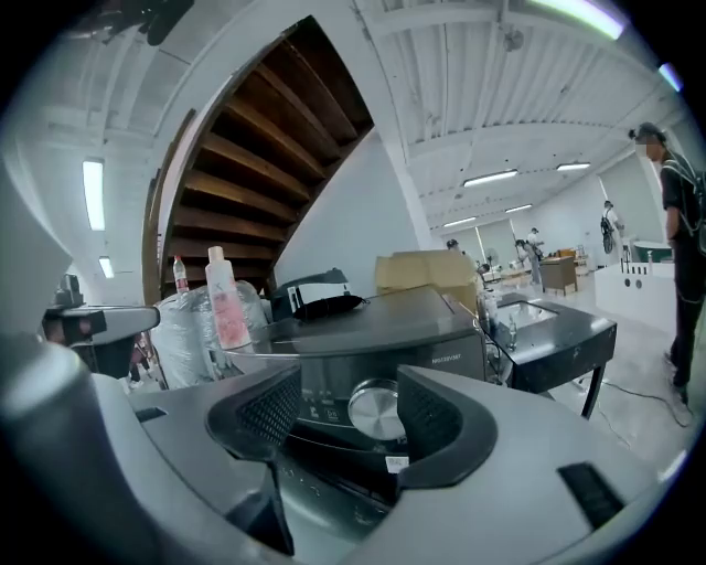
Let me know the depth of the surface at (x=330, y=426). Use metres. Approximately 0.163 metres.
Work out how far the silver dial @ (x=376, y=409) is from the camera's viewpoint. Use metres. About 0.131 metres from the camera.
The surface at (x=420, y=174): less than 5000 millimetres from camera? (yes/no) yes
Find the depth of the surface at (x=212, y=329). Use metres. It's about 0.588 metres away.
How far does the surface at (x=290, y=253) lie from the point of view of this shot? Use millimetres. The camera is 1871 millimetres from the surface at (x=290, y=253).
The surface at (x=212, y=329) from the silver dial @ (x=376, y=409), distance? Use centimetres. I'd say 77.9 centimetres.
